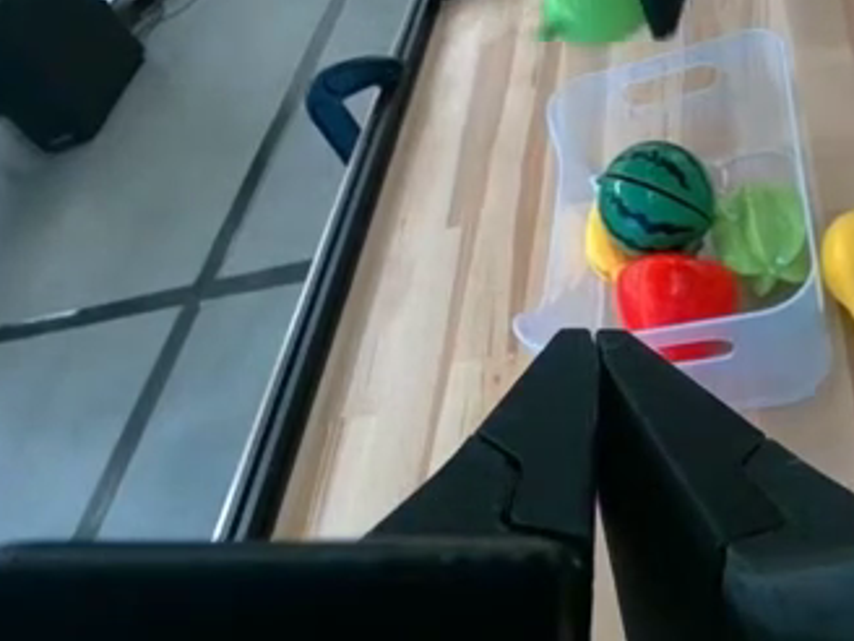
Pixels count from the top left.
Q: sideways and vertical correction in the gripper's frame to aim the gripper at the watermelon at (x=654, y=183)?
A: 5.2 cm right, then 7.2 cm down
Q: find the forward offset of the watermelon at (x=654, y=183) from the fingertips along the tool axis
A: 31.8 cm
